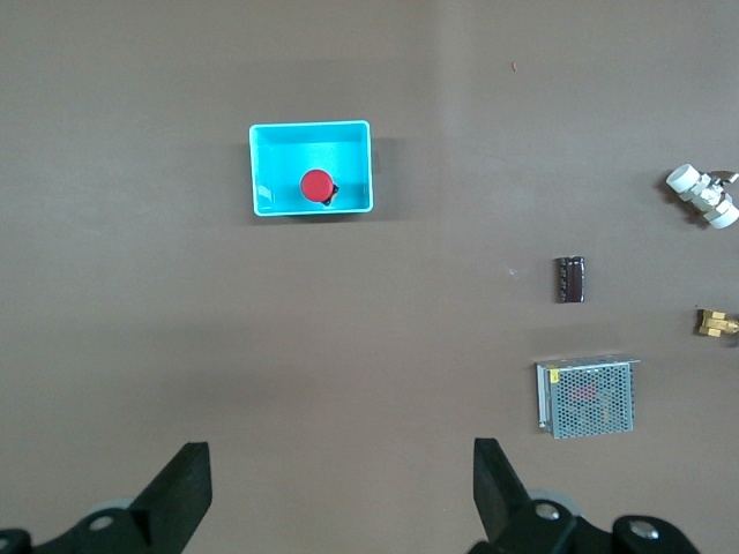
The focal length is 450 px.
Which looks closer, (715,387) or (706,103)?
(706,103)

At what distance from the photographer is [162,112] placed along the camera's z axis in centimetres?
59.7

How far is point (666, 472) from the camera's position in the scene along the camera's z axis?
2.139 ft

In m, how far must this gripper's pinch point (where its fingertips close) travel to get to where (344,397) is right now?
0.49

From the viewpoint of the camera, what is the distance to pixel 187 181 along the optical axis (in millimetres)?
607

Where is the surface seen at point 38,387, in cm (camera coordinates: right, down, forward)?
(-47.8, 15.1, 63.4)

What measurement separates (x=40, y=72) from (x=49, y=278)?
0.28 metres

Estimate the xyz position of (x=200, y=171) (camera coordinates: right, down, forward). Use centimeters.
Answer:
(-23.5, -15.0, 60.5)

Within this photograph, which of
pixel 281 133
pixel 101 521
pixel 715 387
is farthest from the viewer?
pixel 715 387

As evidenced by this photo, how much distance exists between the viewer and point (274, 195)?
0.61 metres

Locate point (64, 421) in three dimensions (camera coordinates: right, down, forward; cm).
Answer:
(-44.6, 20.2, 64.0)

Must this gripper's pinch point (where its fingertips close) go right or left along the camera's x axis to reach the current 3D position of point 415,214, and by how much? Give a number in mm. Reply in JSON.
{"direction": "right", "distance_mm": 68}

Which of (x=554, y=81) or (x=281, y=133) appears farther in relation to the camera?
(x=554, y=81)

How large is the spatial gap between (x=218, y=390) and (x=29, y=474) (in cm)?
30.8

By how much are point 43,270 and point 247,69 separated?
0.40 m

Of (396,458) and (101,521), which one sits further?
(396,458)

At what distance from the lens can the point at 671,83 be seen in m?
0.60

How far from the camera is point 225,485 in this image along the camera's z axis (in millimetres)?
651

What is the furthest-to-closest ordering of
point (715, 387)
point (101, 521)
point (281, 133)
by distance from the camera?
point (715, 387)
point (281, 133)
point (101, 521)

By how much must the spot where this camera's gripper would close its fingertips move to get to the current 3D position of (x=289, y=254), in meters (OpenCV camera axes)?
(-0.105, -0.100, 0.453)

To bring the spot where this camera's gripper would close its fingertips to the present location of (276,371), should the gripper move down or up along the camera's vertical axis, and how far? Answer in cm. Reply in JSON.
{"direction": "down", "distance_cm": 6.4}

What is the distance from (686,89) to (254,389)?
28.42 inches

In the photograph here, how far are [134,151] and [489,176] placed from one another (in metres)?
0.48

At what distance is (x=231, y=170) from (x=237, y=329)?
22.0 cm

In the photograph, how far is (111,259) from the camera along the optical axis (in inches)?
24.27

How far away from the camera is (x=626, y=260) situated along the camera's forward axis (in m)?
0.62

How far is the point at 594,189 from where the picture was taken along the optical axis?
0.61m
